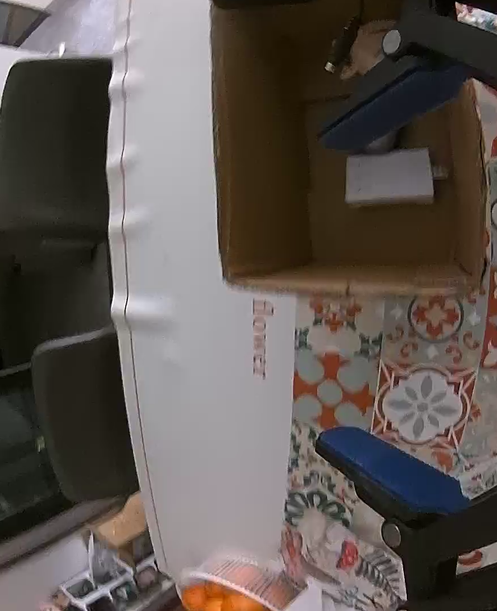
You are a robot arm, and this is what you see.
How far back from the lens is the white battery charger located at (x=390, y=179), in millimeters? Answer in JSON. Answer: {"estimate_mm": 259}
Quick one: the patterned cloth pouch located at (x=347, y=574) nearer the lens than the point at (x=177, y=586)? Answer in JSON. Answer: {"estimate": true}
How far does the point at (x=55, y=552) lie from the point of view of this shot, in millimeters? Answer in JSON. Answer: {"estimate_mm": 1197}
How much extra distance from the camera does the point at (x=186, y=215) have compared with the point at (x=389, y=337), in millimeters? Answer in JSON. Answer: {"estimate_mm": 100}
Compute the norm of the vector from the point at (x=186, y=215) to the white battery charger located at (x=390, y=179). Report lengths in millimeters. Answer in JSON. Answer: {"estimate_mm": 252}
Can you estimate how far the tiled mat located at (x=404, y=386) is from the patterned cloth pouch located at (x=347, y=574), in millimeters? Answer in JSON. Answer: {"estimate_mm": 246}
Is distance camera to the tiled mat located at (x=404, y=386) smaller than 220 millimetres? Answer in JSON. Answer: {"estimate": false}
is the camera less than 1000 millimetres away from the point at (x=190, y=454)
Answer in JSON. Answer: {"estimate": true}
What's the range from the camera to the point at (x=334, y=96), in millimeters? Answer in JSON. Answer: {"estimate_mm": 285}
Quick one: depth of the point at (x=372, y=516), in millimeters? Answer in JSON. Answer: {"estimate_mm": 355}
